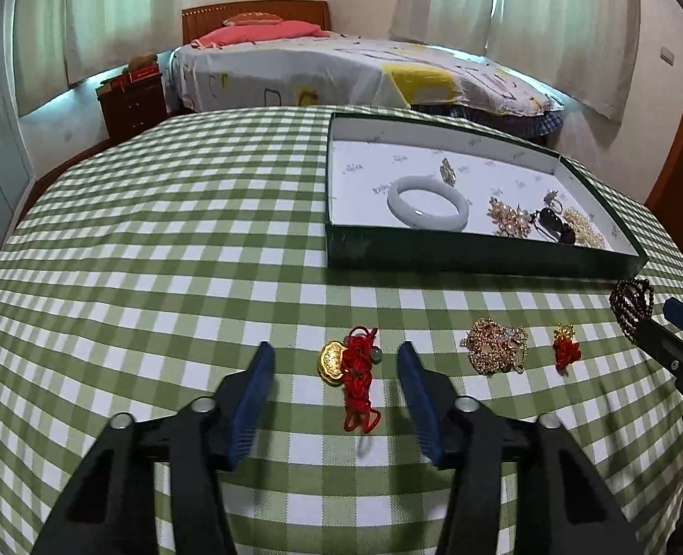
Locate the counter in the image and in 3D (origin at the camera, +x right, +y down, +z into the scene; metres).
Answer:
[147, 255], at (-0.141, -0.016, 0.179)

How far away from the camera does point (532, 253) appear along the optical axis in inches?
6.62

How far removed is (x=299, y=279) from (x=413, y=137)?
0.238 m

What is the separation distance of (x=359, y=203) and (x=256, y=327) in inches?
5.05

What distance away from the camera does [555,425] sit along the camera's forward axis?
6.0 centimetres

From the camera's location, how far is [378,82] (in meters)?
0.446

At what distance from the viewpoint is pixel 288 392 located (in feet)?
0.417

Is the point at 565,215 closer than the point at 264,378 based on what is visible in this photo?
No

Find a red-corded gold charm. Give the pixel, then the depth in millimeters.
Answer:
(351, 374), 126 millimeters

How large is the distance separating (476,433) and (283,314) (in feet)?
0.382

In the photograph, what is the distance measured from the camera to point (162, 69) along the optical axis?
4.583 ft

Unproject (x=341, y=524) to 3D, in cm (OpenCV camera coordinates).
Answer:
(0.0, 10.2, 8.8)

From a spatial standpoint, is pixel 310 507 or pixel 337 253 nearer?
pixel 310 507

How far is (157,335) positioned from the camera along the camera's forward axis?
0.139 metres

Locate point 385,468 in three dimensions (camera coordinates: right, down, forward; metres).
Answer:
(0.020, 0.082, 0.106)

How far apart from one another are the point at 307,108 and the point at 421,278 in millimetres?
351

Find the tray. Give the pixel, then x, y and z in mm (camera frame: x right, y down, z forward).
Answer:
[474, 255], at (84, -14, 170)

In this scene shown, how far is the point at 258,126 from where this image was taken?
0.339 m

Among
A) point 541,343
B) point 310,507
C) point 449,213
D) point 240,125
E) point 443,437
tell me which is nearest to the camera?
point 443,437

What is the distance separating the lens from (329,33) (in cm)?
182.0
